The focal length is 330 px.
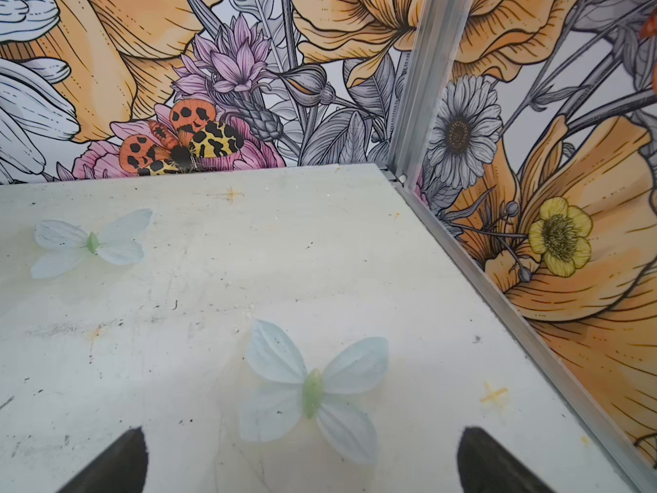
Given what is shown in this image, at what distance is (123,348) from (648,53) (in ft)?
1.33

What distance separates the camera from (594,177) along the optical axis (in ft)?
0.93

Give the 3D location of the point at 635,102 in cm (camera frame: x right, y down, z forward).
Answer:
(21.6, -9.5, 25.2)

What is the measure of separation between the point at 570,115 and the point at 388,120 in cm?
23.0

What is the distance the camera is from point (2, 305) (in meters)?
0.23

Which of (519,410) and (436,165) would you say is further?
(436,165)

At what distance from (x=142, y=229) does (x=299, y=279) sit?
164 mm

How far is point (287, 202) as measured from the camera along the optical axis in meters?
0.37

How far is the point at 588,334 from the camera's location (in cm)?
30.0

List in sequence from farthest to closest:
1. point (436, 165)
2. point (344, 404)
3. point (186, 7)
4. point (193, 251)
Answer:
point (436, 165) → point (186, 7) → point (193, 251) → point (344, 404)

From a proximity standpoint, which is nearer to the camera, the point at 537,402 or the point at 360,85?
the point at 537,402

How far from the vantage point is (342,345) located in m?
0.24

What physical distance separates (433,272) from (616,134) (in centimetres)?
16.2

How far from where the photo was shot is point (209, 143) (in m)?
0.41

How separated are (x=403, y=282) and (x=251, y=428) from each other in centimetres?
17.1

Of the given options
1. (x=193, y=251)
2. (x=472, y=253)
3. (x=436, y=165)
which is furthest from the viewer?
(x=436, y=165)

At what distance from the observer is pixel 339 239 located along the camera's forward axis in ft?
1.09

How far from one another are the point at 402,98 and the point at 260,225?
10.85 inches

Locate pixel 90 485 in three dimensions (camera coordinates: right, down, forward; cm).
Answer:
(-5.2, 4.8, 6.5)

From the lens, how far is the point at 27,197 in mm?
320

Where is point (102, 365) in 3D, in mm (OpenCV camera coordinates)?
(-151, 74, 203)

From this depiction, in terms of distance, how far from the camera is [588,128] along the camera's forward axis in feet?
0.93

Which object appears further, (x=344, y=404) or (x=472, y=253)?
(x=472, y=253)
